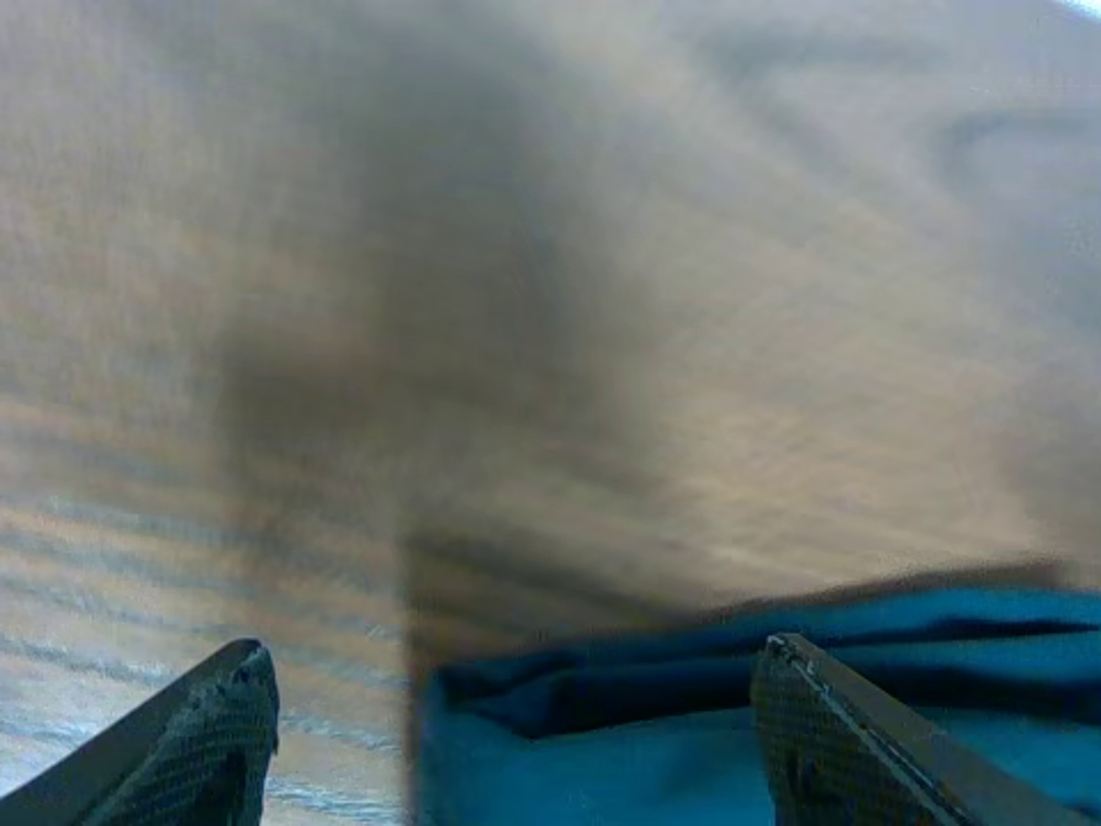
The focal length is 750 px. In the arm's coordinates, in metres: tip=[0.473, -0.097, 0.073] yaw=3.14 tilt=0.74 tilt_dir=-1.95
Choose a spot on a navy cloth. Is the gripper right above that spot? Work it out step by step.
Navy cloth: at (590, 733)
Where the gripper would land: (397, 635)
Gap right in the image ≈ 0.048 m
Gap up in the image ≈ -0.024 m
Image right, in the arm's axes = (cos(yaw), sin(yaw)) = (cos(3.14), sin(3.14)) = (-1.000, 0.002)
Image up, in the arm's axes = (-sin(yaw), cos(yaw)) = (-0.002, -1.000)
Move = gap right × image right + gap up × image up = 0.048 × (-1.000, 0.002) + (-0.024) × (-0.002, -1.000) = (-0.048, 0.024) m
New position = tip + move = (0.473, -0.097) + (-0.048, 0.024) = (0.425, -0.073) m
Distance to move = √((-0.048)² + 0.024²) = 0.054 m
Lined up (within 0.02 m)? 0.054 ≥ 0.02, so no
